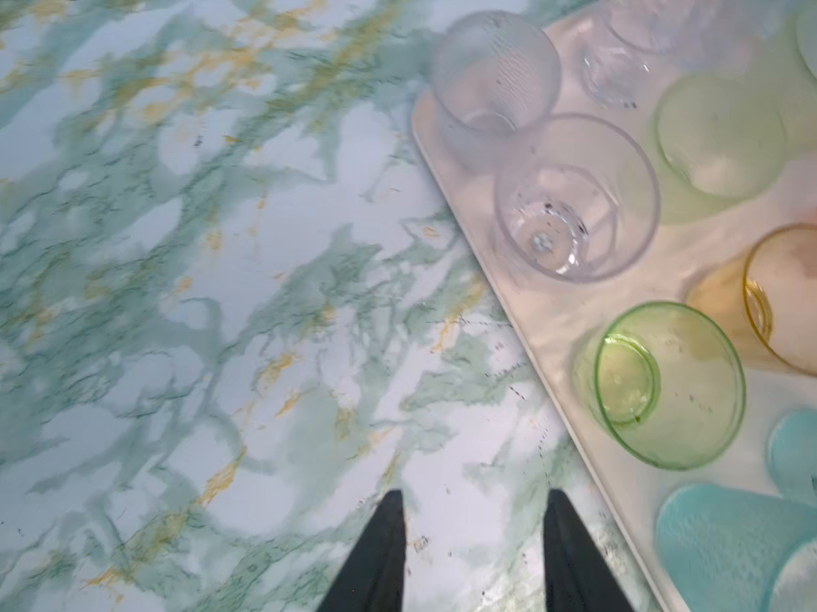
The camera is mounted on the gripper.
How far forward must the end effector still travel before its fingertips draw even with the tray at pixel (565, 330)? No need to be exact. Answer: 18 cm
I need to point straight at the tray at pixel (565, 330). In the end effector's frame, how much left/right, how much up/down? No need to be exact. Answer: 6 cm to the right, 9 cm down
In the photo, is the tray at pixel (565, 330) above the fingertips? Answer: yes
